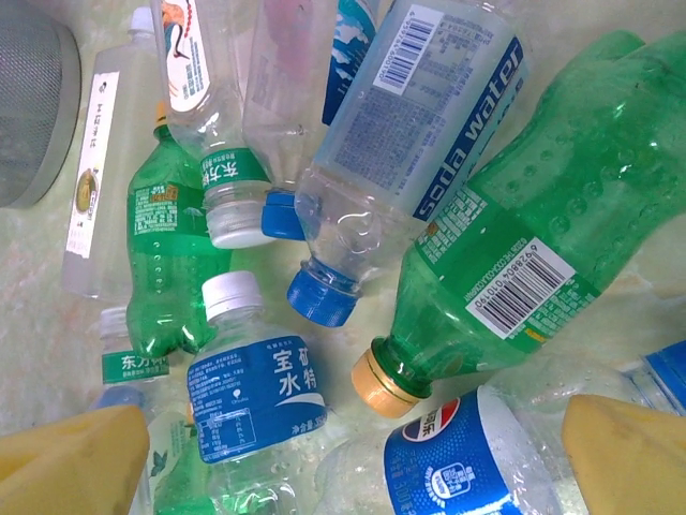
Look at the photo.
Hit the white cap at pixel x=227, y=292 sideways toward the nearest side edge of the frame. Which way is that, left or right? left
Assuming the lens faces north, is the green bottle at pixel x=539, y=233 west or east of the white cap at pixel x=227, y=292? east
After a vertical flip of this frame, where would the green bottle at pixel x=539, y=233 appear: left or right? right
